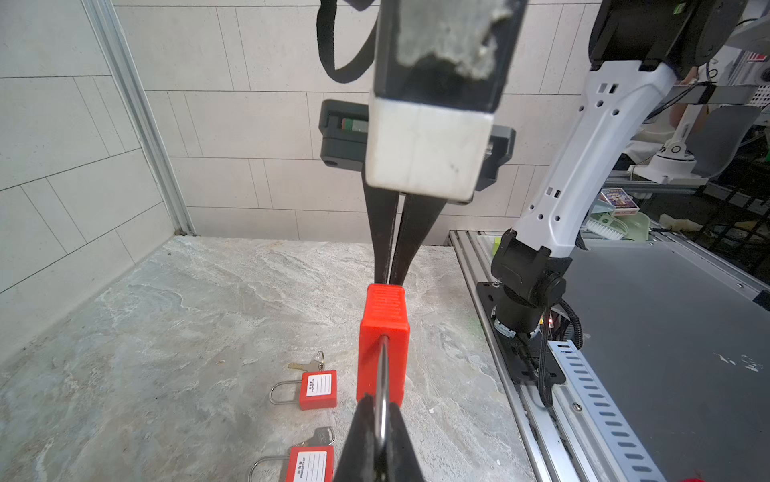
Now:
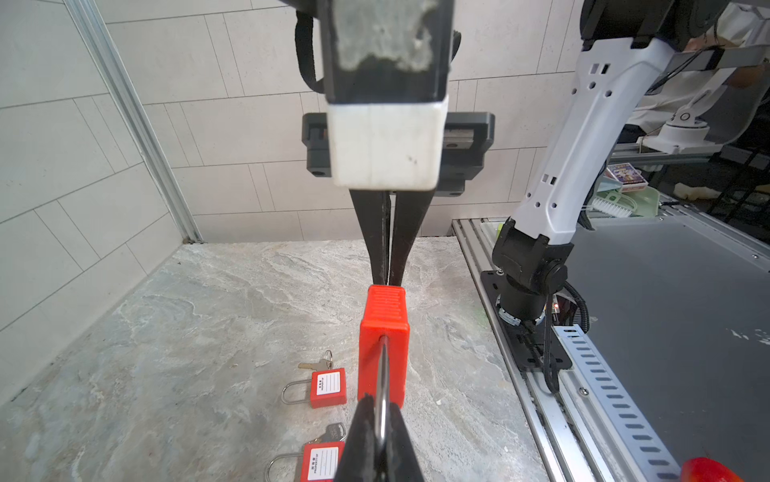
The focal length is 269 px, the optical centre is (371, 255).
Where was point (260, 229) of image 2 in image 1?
[255, 225]
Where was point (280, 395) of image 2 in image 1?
[268, 395]
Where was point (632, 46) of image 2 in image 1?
[640, 68]
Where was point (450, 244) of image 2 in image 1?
[446, 253]
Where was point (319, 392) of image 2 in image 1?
[309, 393]
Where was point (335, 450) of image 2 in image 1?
[323, 454]
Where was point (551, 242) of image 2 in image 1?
[552, 255]
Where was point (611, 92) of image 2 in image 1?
[618, 111]
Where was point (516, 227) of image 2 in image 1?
[518, 238]
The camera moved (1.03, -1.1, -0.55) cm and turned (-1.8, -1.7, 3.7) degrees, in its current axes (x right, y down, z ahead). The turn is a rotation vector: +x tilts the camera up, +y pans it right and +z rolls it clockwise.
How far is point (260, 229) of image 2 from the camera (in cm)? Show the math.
In image 1: (255, 225)
Lens distortion: small
Without the rotation = (255, 225) rotated by (1.8, 1.7, -3.7) degrees = (262, 224)
Shift in y = 224 - 229 = -5 px, too small to triangulate
Depth ~ 76.3 cm
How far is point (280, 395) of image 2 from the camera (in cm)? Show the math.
In image 1: (268, 395)
Lens distortion: small, but non-square pixels can throw off triangulation
Depth ~ 37.3 cm
